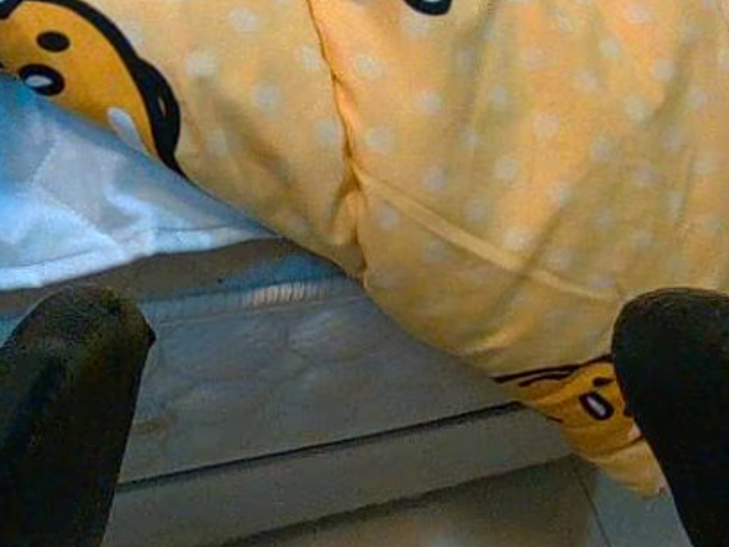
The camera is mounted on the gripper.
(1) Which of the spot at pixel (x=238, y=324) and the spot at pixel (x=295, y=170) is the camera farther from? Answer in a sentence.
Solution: As for the spot at pixel (x=238, y=324) and the spot at pixel (x=295, y=170), the farther away is the spot at pixel (x=238, y=324).
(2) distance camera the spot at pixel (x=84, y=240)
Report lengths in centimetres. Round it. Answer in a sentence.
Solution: The spot at pixel (x=84, y=240) has a depth from the camera of 29cm.
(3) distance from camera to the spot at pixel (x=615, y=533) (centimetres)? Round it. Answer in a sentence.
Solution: From the lens, the spot at pixel (x=615, y=533) is about 85cm away.
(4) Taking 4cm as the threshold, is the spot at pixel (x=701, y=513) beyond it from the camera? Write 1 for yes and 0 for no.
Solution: 1
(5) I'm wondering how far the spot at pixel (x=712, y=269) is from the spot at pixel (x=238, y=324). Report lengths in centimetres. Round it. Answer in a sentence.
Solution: As the crow flies, the spot at pixel (x=238, y=324) to the spot at pixel (x=712, y=269) is 24cm.
